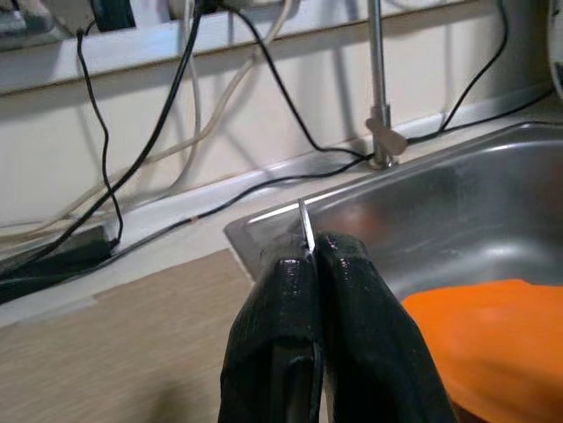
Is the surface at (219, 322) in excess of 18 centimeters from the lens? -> yes
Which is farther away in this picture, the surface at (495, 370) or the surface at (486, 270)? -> the surface at (486, 270)
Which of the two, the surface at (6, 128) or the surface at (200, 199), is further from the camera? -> the surface at (200, 199)
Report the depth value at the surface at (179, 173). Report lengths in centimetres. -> around 47.8 centimeters
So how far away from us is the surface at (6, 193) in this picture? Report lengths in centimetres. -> around 40.5 centimeters
